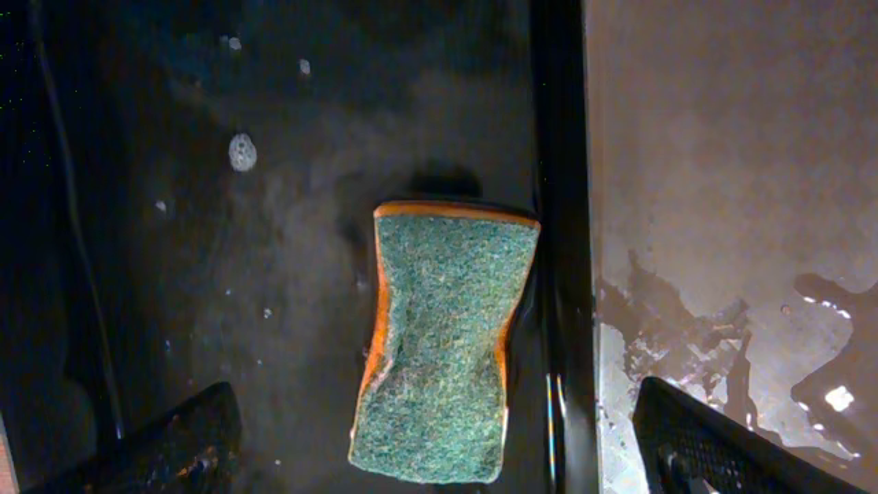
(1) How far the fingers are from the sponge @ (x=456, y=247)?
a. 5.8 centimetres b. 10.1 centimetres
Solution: a.
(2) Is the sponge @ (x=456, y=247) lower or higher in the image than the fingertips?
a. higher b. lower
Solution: a.
